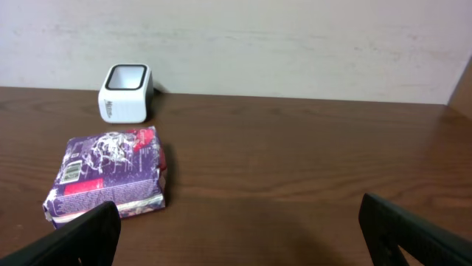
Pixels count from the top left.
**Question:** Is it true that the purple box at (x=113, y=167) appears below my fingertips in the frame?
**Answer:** no

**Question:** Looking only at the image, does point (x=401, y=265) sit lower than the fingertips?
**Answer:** yes

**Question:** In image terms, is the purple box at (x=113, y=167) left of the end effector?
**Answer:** yes

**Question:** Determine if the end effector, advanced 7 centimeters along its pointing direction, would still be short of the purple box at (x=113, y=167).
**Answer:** yes

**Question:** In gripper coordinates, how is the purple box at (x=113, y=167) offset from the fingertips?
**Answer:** 14.0 centimeters left / 8.0 centimeters down / 16.1 centimeters forward

